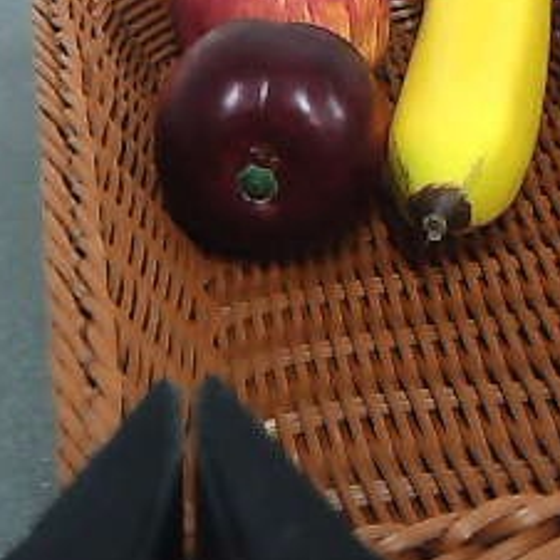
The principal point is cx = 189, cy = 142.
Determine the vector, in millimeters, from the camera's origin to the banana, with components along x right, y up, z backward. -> 71, 5, -290
